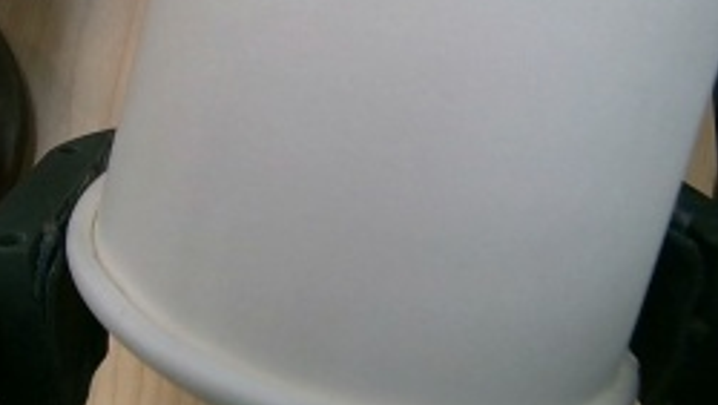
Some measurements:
**Question:** Give the pixel coordinates of the cup. (Use 'NOT_FOUND' if it's out of view.)
**Answer:** <412, 78>

